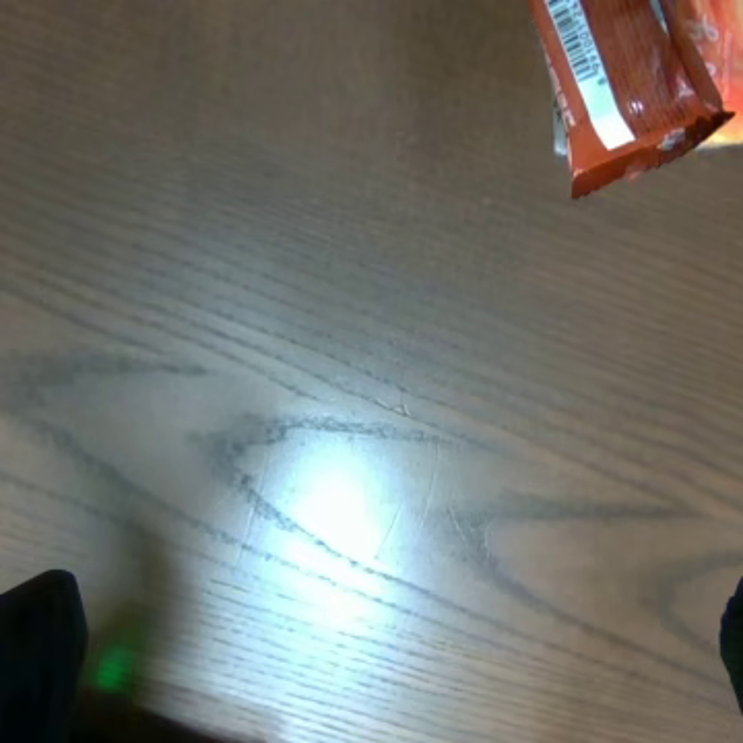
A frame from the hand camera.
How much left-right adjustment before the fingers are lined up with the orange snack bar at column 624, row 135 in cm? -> Right 6.8 centimetres.
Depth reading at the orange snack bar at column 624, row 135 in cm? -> 20.1 centimetres.
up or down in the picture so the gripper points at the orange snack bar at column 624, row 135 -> Up.
